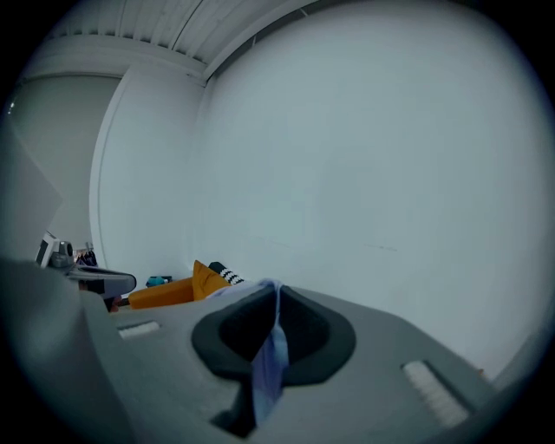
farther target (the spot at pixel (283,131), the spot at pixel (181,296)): The spot at pixel (181,296)
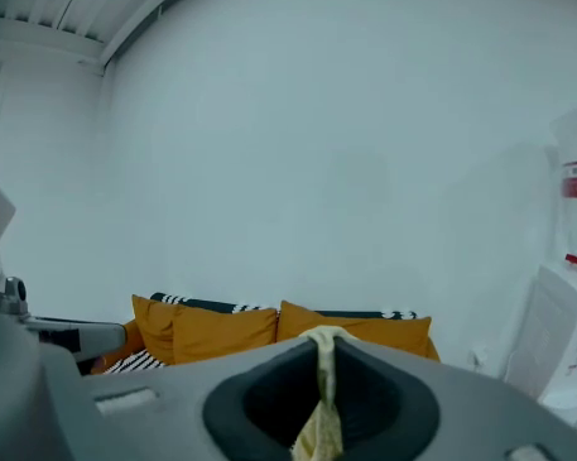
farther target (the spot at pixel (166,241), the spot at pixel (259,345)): The spot at pixel (166,241)
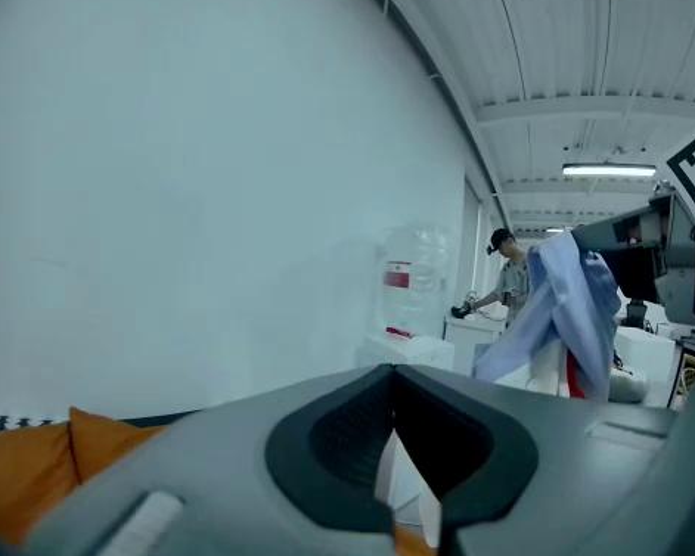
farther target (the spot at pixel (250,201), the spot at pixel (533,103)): The spot at pixel (533,103)
